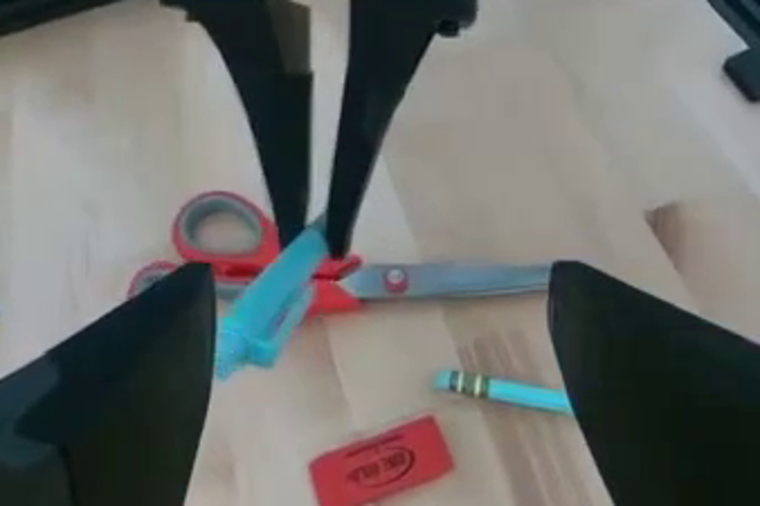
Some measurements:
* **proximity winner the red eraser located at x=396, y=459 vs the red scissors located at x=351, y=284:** The red eraser
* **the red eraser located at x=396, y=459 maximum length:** 4.9 centimetres
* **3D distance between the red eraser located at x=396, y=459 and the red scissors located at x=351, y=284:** 7.2 centimetres
